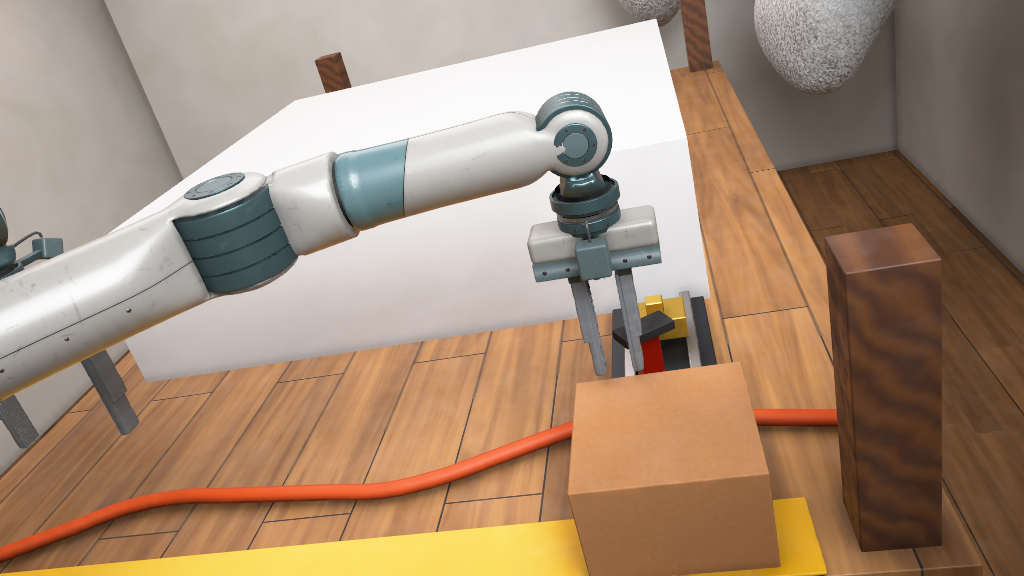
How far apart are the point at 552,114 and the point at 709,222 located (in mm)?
805

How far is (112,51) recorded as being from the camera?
3.71 m

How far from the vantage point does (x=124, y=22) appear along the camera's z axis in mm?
3581

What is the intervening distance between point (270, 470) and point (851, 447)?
74.8cm

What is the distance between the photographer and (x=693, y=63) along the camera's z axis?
245.9 cm

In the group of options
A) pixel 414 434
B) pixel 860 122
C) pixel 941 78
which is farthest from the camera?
pixel 860 122

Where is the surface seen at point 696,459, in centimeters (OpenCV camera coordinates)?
(16.9, 15.7, 72.5)

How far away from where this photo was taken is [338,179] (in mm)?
745

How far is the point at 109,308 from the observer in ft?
2.22

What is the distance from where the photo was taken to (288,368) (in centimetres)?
134.2

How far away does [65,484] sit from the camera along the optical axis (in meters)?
1.18

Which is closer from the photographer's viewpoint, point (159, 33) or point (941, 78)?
point (941, 78)

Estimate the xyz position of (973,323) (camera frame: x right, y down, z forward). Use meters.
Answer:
(1.298, 0.100, 2.223)

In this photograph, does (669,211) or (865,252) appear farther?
(669,211)

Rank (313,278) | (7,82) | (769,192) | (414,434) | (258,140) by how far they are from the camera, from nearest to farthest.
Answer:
(414,434)
(313,278)
(769,192)
(258,140)
(7,82)

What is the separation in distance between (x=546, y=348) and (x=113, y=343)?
25.24 inches

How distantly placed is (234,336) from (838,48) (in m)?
1.71

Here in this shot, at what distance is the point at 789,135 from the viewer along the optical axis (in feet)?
11.37

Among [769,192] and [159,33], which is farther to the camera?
[159,33]

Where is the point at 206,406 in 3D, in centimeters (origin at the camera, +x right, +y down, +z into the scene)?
(-49.9, 19.4, 129.2)

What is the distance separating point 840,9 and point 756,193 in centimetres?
86.9

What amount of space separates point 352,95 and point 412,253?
951mm

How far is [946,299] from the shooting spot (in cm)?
235.7
